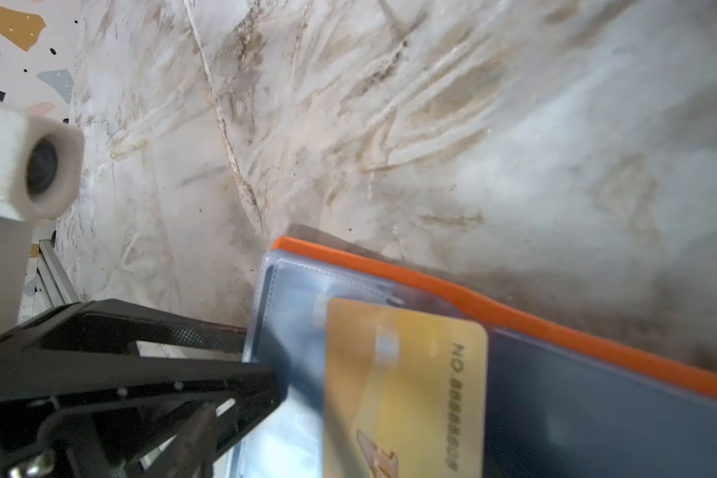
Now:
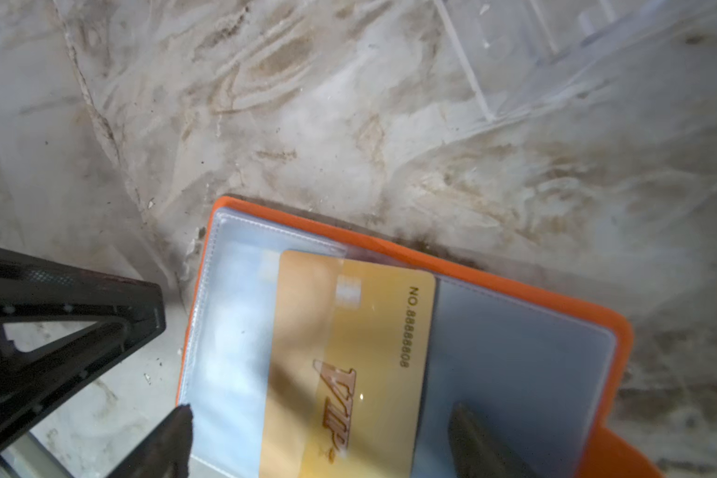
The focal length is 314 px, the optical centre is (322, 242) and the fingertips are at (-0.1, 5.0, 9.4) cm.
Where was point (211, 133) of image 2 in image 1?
[360, 196]
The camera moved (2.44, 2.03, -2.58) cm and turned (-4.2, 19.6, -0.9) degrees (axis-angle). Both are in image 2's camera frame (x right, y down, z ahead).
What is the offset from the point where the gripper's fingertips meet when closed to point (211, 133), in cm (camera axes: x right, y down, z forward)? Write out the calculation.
Match in image 1: (360, 196)
Lens distortion: small
With the camera's turn undone = (360, 196) rotated by (4.2, -19.6, 0.9) degrees = (252, 171)
Shift in x = 252 − 211 = 41 px
Pixels from centre = 252 − 322 = -70 px
Depth = (focal length × move right − pixels from centre × move ahead) / shift = (314 × 2.44 − (-70) × (-2.58)) / 41 = (766.16 − 180.6) / 41 = 585.56 / 41 = 14.3 cm
Right of the camera ≈ -5.1 cm
Down from the camera ≈ -4.6 cm
From the fingertips = (right, down, depth) − fingertips = (-5.1, -4.6, 14.3) − (-0.1, 5.0, 9.4) = (-5.0, -9.6, 4.9) cm
Between the fingers? no
